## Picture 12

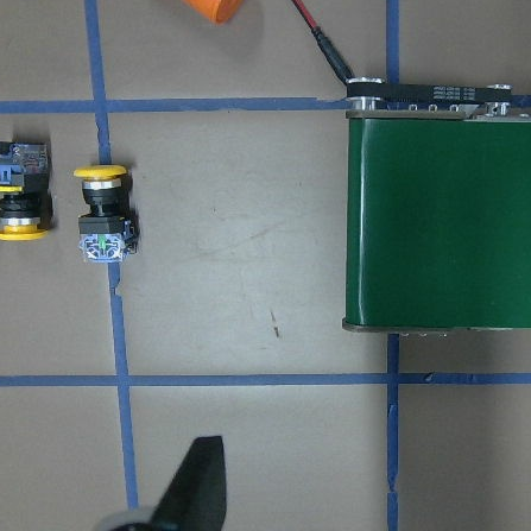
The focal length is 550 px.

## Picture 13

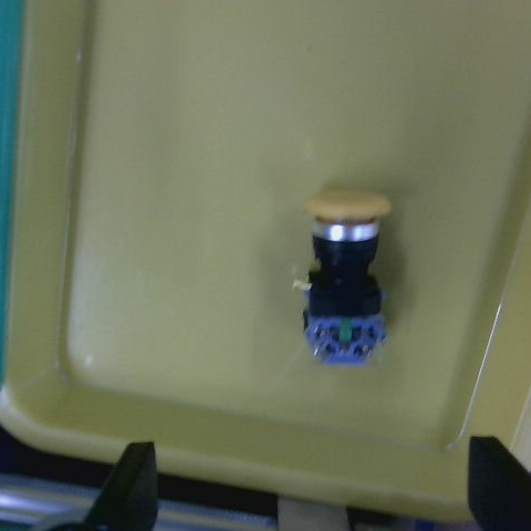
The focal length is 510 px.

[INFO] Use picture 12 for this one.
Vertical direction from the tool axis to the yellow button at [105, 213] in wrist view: up
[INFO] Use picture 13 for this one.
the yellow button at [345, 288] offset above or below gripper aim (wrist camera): up by 4.0 cm
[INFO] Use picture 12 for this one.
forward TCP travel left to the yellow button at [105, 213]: 28.5 cm
